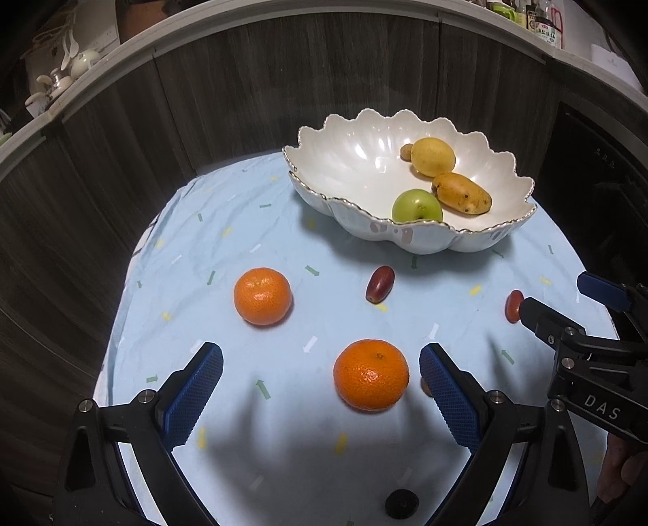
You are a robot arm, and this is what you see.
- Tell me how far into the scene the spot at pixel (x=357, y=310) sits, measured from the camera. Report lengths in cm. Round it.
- Roughly 20 cm from the viewpoint.
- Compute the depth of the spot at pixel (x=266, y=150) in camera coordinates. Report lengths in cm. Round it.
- The camera is 51 cm from the spot at pixel (x=266, y=150).
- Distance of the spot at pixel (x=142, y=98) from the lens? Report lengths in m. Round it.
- The depth is 0.33 m.
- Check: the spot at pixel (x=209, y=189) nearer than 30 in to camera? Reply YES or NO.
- YES
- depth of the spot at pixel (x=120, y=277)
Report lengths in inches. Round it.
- Close to 25 in.
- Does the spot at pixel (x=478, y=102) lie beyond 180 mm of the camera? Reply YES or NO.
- YES
